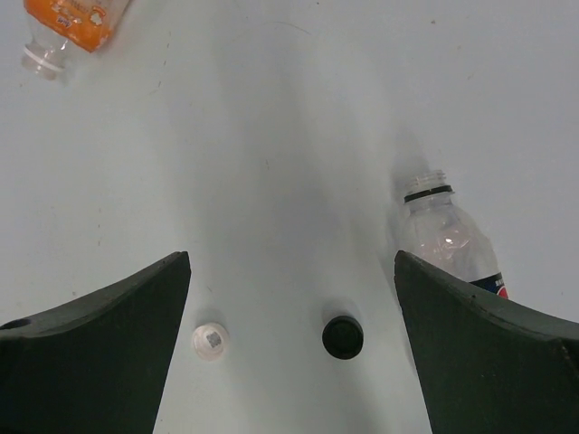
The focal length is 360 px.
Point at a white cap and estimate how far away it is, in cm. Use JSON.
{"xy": [210, 340], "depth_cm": 29.8}
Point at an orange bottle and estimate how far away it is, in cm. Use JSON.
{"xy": [76, 23], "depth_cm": 28.5}
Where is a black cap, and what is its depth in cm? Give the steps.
Position in the image: (344, 336)
Endpoints: (342, 316), (342, 359)
Apparent span = 359 - 316 = 43 px
Actual span ≈ 3.2 cm
Depth = focal length × actual span / apparent span = 360 × 3.2 / 43 = 26.8 cm
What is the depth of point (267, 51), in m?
0.29
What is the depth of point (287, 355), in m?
0.28
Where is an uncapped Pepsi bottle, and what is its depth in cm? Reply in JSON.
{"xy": [448, 240], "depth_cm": 20.7}
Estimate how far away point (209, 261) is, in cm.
30.1
